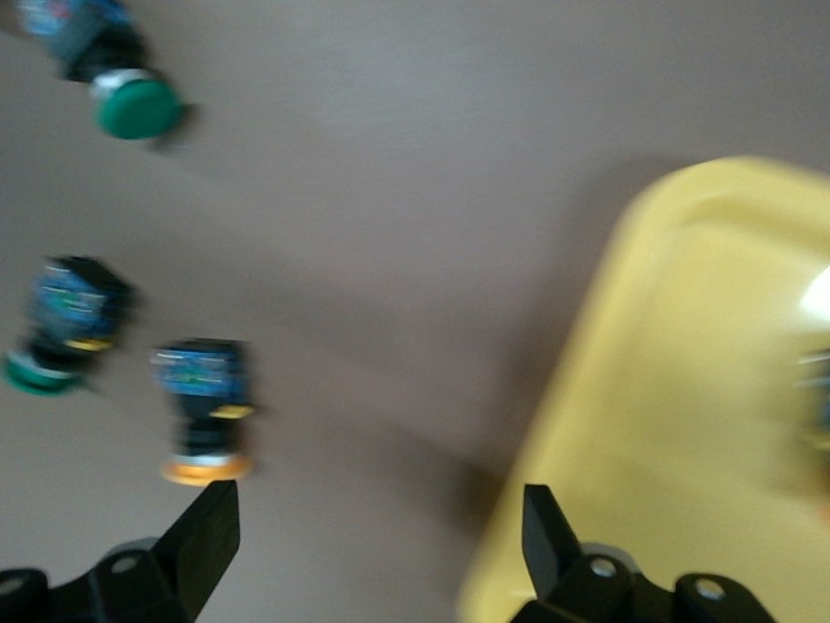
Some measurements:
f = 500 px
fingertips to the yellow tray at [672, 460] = 15.3 cm
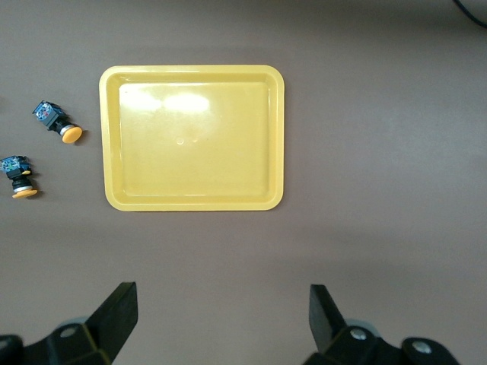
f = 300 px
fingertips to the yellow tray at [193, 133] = 43.6 cm
